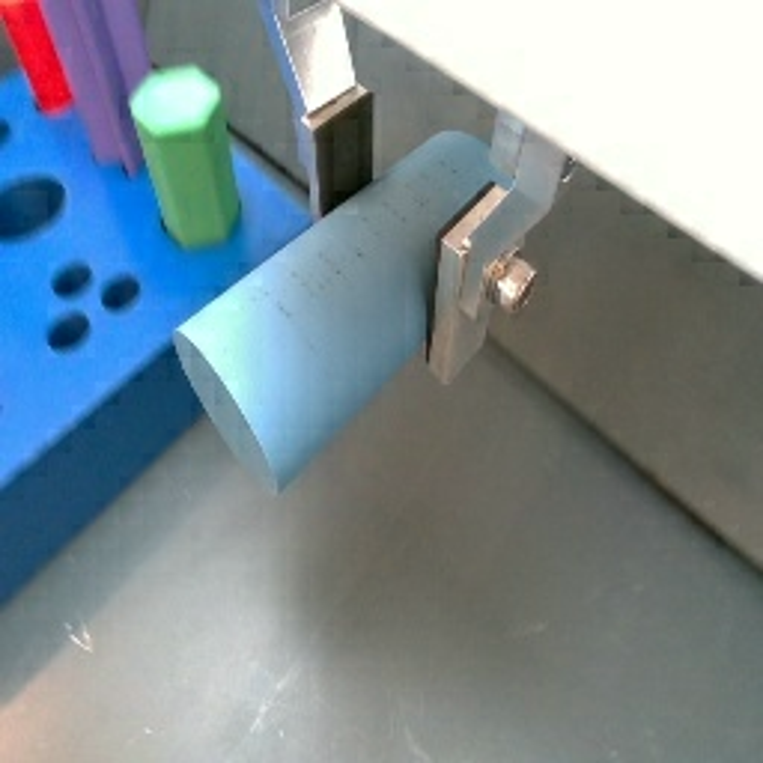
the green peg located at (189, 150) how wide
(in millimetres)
roughly 38 millimetres
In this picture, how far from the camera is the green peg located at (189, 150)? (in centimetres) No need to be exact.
roughly 21 centimetres
